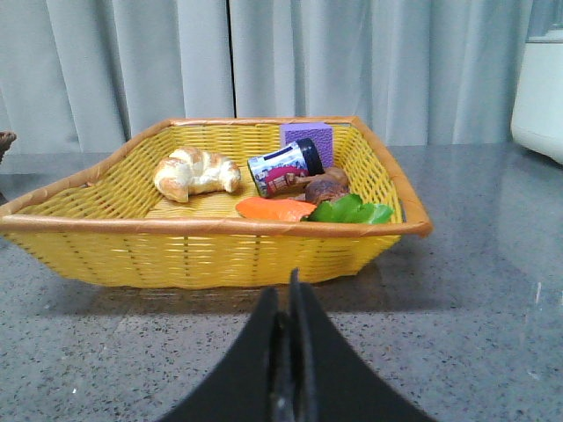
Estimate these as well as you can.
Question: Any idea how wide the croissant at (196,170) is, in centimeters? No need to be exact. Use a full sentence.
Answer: The breadth of the croissant at (196,170) is about 5 cm.

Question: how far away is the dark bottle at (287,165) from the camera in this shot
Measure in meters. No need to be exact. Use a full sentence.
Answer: In this image, the depth of the dark bottle at (287,165) is roughly 0.48 m.

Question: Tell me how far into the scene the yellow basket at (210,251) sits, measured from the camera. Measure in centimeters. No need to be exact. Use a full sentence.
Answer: The camera sees the yellow basket at (210,251) at a depth of 27 cm.

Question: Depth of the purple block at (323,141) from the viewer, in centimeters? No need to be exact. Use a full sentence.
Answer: The camera sees the purple block at (323,141) at a depth of 53 cm.

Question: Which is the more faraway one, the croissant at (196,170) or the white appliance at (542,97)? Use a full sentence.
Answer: As for the croissant at (196,170) and the white appliance at (542,97), the farther away is the white appliance.

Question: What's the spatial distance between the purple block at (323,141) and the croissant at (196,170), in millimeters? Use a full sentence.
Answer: Measured point to point, the purple block at (323,141) and the croissant at (196,170) are 156 mm apart.

